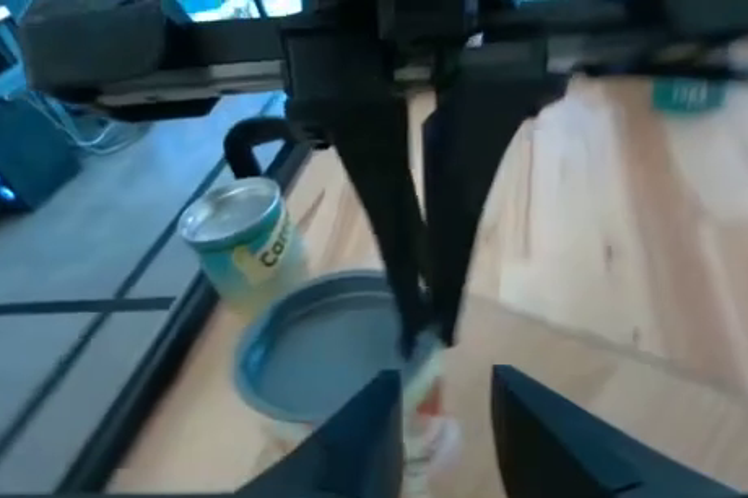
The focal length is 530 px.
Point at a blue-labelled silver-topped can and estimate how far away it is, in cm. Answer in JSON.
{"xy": [236, 228], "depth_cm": 31.7}
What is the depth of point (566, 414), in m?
0.081
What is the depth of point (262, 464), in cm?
30.9
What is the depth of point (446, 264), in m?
0.148
